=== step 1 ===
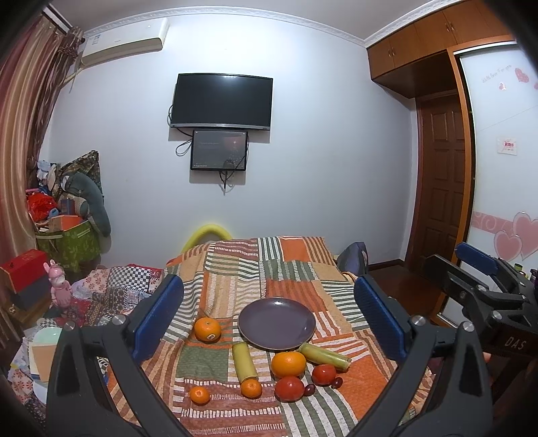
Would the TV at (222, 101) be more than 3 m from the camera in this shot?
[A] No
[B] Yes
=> A
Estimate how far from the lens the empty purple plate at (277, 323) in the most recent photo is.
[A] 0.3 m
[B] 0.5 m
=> B
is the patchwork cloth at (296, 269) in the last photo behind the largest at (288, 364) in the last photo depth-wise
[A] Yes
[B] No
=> A
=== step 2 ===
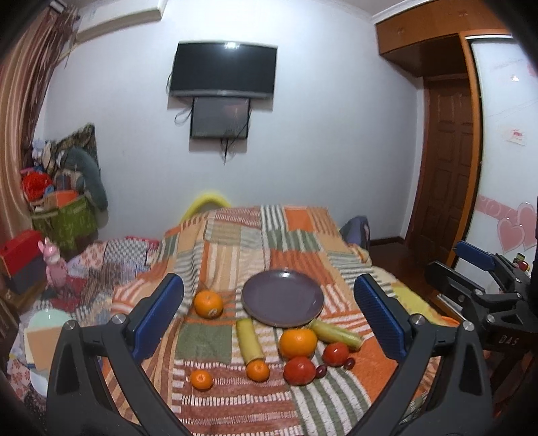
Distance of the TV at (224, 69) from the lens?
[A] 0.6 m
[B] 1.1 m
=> B
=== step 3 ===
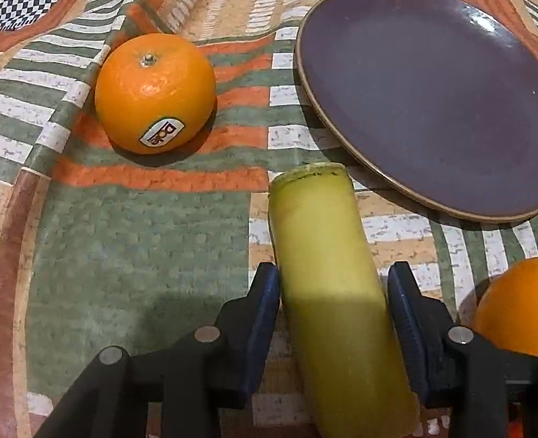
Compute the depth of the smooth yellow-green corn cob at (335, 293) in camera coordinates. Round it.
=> 0.1 m
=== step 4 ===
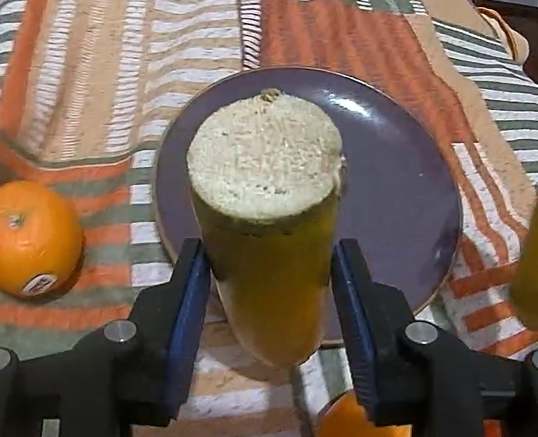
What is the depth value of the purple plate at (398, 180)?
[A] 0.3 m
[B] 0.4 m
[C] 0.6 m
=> A
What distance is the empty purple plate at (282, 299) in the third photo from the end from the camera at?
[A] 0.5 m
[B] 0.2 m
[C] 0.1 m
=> A
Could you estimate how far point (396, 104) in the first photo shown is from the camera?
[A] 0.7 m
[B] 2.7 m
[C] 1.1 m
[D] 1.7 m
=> D
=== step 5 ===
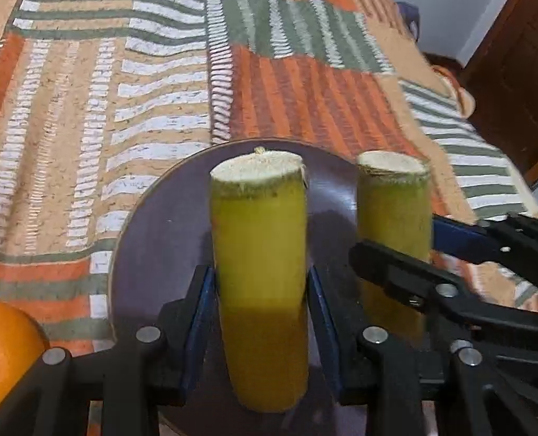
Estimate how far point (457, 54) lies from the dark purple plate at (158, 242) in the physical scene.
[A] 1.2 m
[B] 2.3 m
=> B
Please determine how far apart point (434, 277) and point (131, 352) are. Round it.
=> 0.1 m
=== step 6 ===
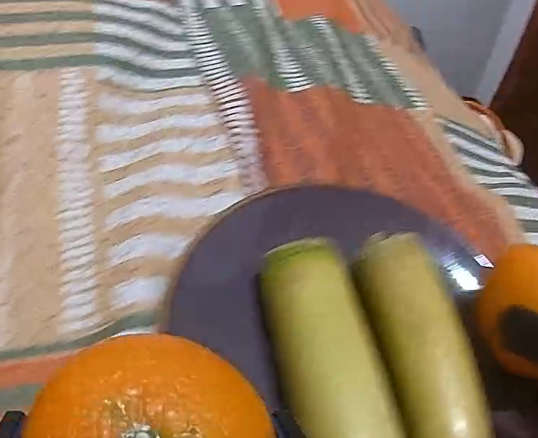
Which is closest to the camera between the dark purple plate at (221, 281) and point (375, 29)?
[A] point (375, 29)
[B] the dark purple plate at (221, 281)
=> B
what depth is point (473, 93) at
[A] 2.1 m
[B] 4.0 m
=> A
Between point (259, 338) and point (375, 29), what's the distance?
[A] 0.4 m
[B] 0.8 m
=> A
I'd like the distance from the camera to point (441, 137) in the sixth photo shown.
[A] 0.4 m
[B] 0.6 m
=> A
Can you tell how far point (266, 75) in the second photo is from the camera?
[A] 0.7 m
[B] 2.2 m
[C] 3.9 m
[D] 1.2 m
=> D
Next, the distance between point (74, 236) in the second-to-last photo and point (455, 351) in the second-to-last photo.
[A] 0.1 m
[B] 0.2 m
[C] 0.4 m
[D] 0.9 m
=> B
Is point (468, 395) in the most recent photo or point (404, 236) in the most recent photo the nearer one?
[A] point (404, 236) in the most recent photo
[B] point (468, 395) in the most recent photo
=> B
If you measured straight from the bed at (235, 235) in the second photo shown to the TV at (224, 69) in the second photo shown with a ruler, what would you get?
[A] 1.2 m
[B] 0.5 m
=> A
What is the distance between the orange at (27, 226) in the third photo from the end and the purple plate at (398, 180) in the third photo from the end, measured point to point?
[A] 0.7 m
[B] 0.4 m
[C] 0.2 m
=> C
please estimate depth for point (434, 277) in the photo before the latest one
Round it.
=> 0.1 m
